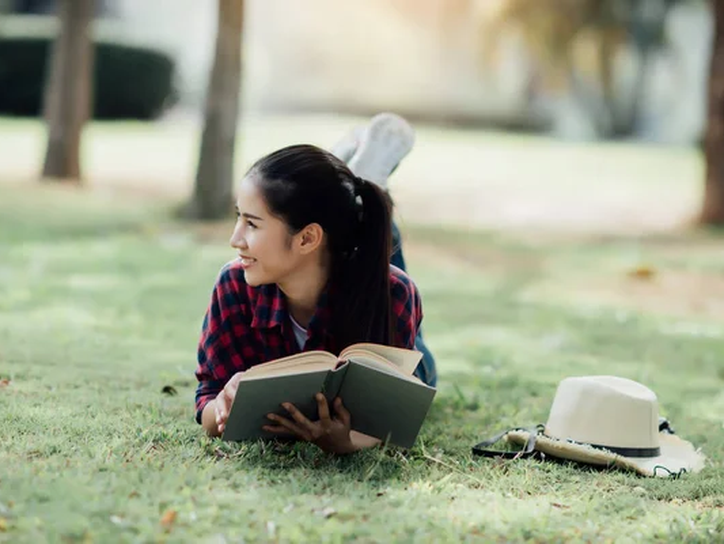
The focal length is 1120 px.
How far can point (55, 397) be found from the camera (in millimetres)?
4002

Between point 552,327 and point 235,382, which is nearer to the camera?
point 235,382

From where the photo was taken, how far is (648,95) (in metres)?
24.6

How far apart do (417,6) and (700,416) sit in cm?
2243

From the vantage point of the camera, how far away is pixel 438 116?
82.9 feet

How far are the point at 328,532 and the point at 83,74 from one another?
9468 mm

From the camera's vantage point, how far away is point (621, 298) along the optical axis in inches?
305

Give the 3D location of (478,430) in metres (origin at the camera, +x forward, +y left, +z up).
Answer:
(4.06, -0.42, -0.57)

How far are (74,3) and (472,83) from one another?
596 inches

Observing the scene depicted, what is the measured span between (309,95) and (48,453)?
23.1 meters

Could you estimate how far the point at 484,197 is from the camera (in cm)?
1327

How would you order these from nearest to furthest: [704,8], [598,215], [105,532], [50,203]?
[105,532] → [50,203] → [598,215] → [704,8]

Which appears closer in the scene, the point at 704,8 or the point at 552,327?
the point at 552,327

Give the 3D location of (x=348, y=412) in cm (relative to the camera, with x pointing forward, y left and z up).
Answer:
(333, 4, -42)

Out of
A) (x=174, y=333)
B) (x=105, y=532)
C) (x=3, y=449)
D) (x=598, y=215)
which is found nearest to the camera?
(x=105, y=532)

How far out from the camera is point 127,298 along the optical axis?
261 inches

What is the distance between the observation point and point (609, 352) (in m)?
5.87

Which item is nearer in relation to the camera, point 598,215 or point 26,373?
point 26,373

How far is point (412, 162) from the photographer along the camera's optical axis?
1605cm

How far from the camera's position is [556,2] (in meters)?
16.8

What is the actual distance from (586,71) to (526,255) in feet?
43.5

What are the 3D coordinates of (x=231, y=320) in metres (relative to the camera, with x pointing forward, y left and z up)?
(3.54, 0.41, -0.15)

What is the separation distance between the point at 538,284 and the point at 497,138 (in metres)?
11.9
